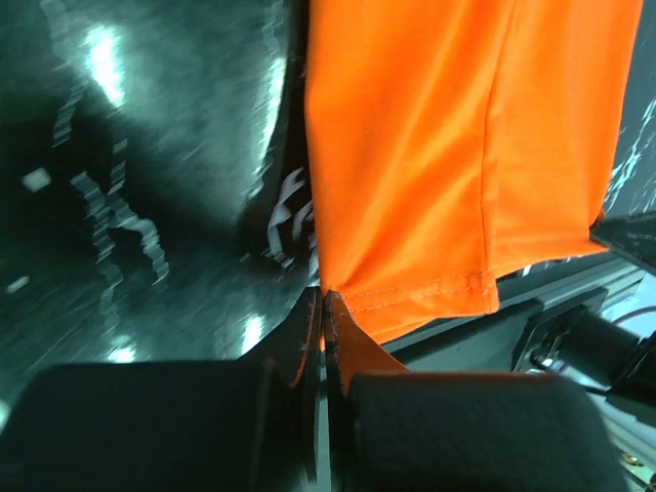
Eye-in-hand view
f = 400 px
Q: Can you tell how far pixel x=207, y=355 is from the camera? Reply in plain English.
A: Pixel x=207, y=355 sits about 15.9 cm away.
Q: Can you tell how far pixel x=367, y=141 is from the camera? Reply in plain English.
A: Pixel x=367, y=141 sits about 14.1 cm away.
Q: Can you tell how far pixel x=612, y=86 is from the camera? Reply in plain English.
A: Pixel x=612, y=86 sits about 21.6 cm away.
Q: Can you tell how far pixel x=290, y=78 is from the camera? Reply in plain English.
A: Pixel x=290, y=78 sits about 13.1 cm away.
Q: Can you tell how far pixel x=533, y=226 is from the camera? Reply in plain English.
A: Pixel x=533, y=226 sits about 22.0 cm away.
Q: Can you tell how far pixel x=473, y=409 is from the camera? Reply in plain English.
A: Pixel x=473, y=409 sits about 3.1 cm away.
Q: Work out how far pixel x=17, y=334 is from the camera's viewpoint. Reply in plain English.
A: That's 11.3 cm.
